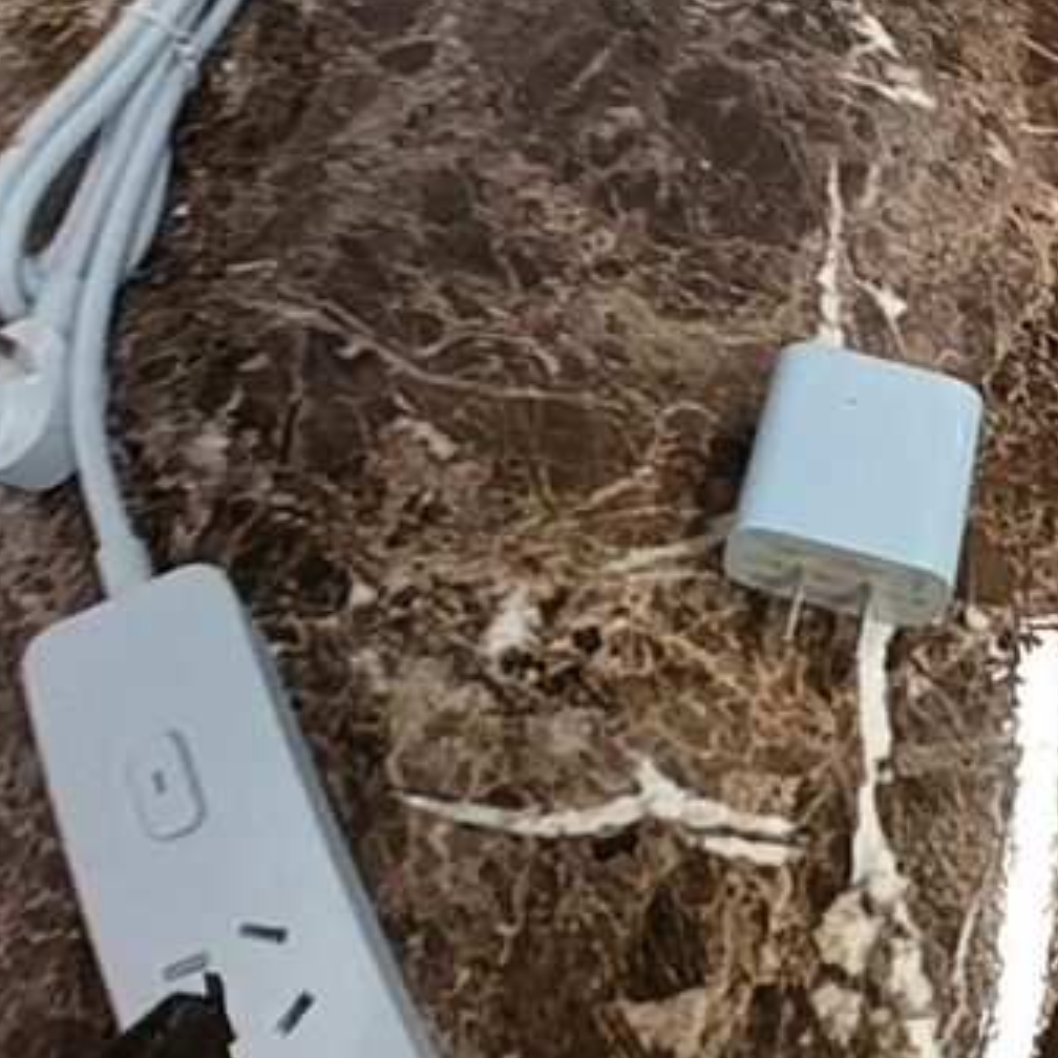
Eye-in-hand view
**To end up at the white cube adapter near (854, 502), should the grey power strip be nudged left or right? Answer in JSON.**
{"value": "right"}

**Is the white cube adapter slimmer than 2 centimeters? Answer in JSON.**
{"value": false}

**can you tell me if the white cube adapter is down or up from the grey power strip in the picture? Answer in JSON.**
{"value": "up"}

